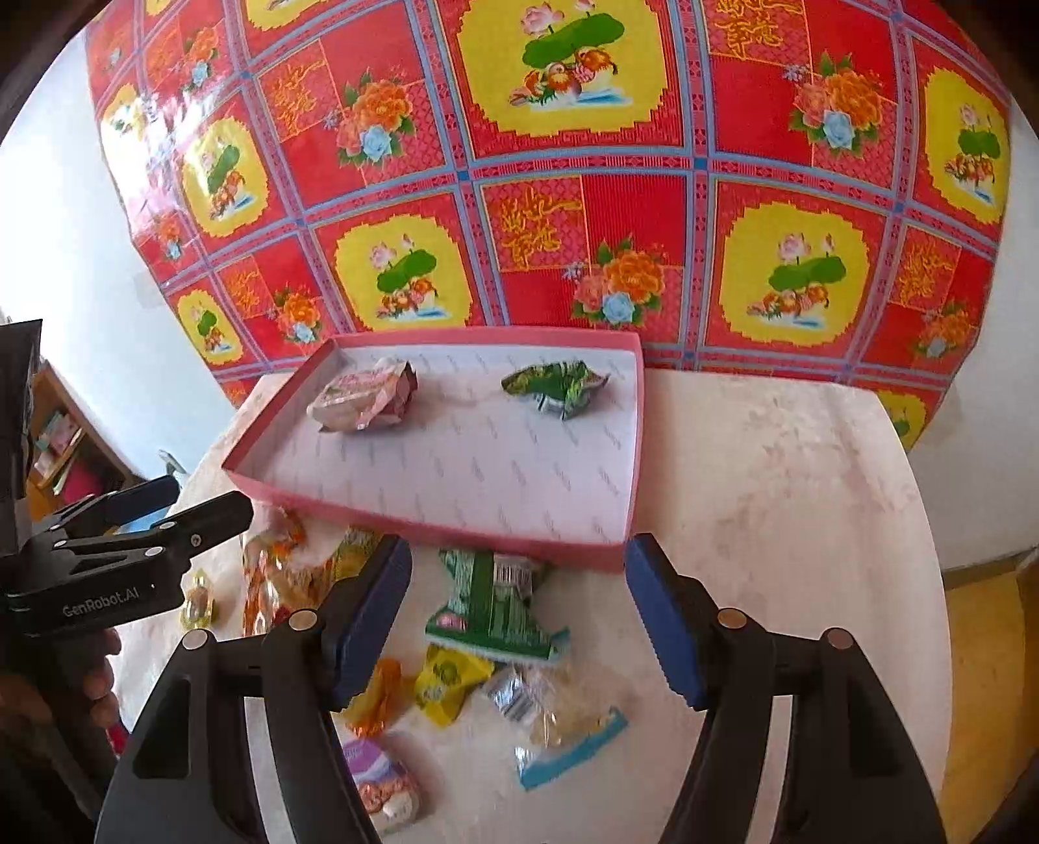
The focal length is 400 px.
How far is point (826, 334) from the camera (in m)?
0.226
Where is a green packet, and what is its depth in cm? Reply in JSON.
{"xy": [496, 604], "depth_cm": 14.8}
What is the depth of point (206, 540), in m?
0.118
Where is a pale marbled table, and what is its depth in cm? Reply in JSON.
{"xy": [779, 493], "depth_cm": 19.4}
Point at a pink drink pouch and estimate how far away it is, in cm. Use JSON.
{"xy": [364, 403], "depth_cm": 24.8}
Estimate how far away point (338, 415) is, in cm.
24.8
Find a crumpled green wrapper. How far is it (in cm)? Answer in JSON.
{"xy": [558, 384], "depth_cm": 24.6}
